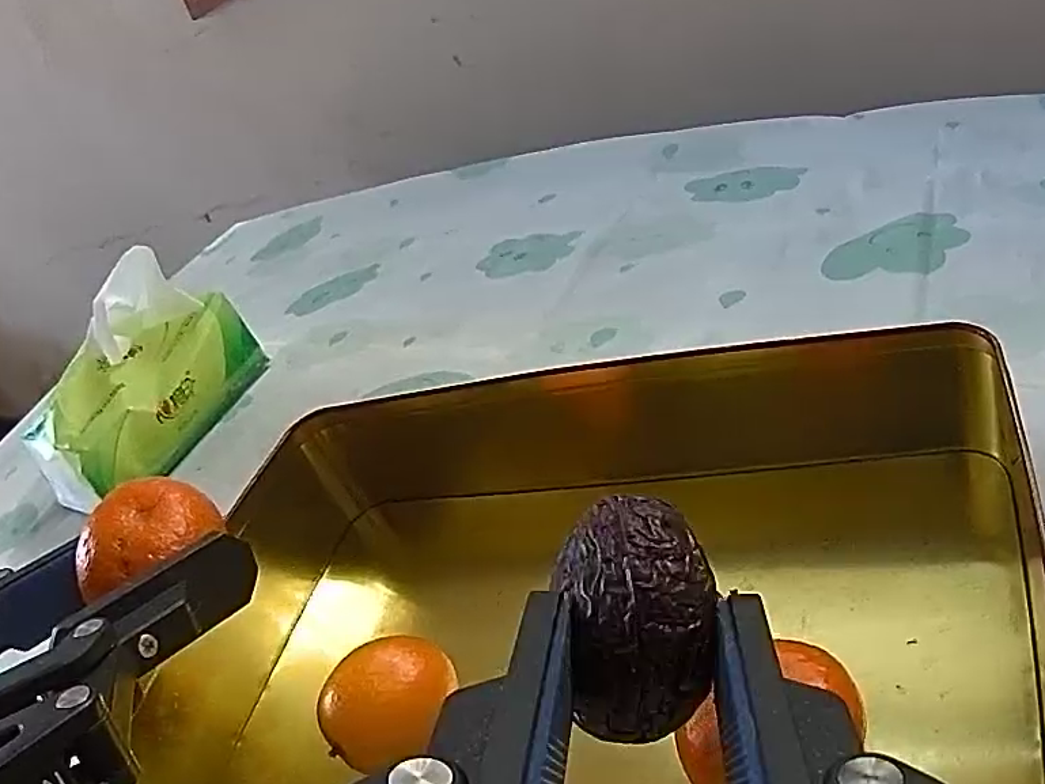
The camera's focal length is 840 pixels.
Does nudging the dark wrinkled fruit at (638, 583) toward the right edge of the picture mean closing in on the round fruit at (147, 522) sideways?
no
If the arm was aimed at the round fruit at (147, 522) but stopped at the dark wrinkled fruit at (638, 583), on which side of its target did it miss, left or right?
right
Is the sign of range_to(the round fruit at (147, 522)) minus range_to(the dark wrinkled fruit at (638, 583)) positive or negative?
positive
